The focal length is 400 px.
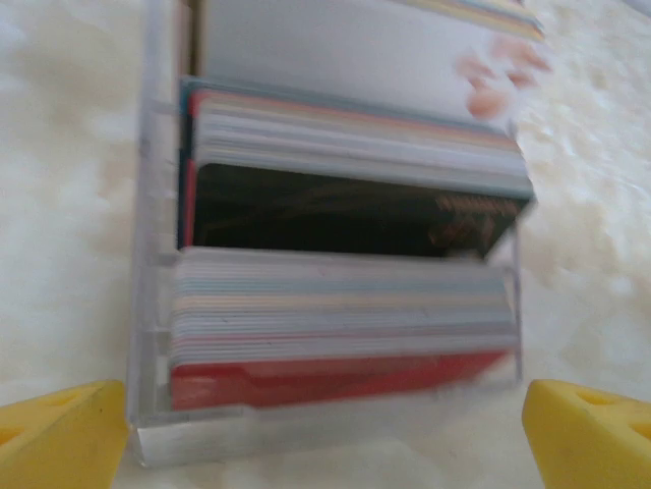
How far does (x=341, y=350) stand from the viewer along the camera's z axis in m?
0.080

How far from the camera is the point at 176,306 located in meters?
0.074

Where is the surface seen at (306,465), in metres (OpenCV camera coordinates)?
(-0.006, 0.071, 0.132)

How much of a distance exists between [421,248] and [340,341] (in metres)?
0.035

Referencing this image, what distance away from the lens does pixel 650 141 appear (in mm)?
245

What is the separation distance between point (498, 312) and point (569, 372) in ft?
0.372

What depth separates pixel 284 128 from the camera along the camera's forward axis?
0.261ft

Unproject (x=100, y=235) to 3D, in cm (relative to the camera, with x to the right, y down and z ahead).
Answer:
(-7.3, -0.4, 12.9)

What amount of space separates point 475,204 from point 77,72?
0.141 meters

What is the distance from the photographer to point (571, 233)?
0.201m

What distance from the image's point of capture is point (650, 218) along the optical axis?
0.226 meters

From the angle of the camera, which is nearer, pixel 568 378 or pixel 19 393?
pixel 19 393

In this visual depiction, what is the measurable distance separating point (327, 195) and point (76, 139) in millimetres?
102

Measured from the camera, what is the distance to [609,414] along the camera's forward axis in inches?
2.82

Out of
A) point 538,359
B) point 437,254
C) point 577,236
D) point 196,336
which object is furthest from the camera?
point 577,236

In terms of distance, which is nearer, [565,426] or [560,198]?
[565,426]

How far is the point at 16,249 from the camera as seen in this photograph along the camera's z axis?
0.120 meters
